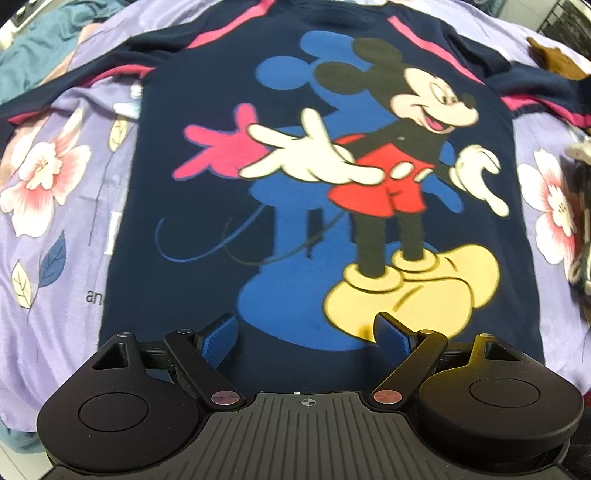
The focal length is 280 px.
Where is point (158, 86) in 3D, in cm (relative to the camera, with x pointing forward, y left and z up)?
(22.2, 15.8, 17.3)

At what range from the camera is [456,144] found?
224mm

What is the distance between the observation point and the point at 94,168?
20.8 cm

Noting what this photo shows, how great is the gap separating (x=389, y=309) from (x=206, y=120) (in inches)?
8.61

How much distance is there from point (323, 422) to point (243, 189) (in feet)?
0.584

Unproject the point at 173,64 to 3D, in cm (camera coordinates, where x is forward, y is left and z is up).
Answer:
(22.9, 15.0, 20.8)

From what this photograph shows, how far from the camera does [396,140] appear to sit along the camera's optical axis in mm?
220

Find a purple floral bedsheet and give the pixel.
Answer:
(55,229)

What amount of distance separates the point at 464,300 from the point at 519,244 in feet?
0.291

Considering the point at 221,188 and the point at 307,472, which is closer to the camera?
the point at 307,472

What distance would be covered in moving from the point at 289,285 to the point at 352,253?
4.9 centimetres

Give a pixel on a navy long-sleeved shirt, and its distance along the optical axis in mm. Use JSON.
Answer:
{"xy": [207, 207], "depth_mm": 198}

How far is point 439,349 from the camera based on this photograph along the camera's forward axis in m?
0.085

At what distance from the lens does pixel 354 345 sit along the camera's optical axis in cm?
17.8

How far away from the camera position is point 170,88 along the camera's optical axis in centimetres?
22.3

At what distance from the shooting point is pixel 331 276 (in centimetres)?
19.0

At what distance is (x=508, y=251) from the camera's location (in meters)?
0.199

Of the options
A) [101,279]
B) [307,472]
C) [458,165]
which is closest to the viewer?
[307,472]

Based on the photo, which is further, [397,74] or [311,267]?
[397,74]
